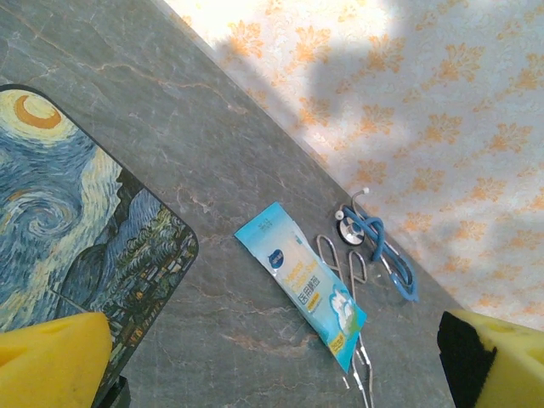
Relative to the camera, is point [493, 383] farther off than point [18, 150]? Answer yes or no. no
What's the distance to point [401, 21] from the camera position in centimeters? 40.7
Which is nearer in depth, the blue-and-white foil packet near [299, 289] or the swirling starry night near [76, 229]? swirling starry night
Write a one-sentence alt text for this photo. A gripper's yellow fingers frame a grey marbled surface holding a printed mat, a light-blue packet, metal scissor-like tools and a blue stethoscope.
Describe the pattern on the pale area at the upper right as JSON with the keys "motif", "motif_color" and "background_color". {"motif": "flowers", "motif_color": "orange", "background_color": "off-white"}
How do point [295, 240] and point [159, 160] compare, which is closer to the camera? point [159, 160]
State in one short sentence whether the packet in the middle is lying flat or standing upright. The packet is lying flat on the surface.
